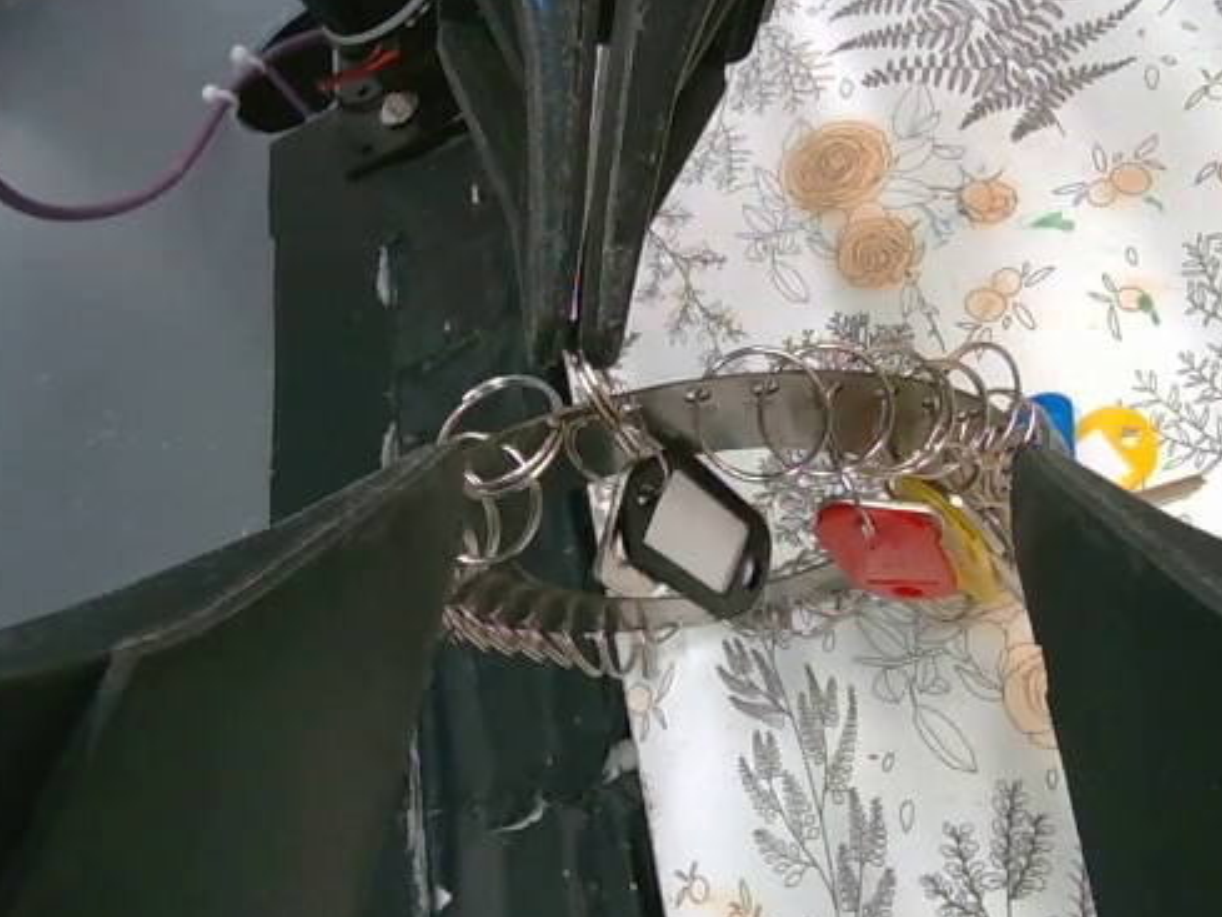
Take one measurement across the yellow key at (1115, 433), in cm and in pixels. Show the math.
Actual size ≈ 2.2 cm
Edges: (1095, 413), (1153, 471)
Apparent size = √((1153 - 1095)² + (471 - 413)²) = 82 px
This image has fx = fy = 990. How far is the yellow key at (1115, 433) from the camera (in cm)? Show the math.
Distance = focal length × actual size / apparent size = 990 × 2.2 / 82 = 26.6 cm
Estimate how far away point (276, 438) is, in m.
0.382
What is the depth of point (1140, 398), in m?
0.272
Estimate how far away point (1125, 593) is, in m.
0.103
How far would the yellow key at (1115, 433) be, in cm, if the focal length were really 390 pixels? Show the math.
Distance = focal length × actual size / apparent size = 390 × 2.2 / 82 = 10.5 cm
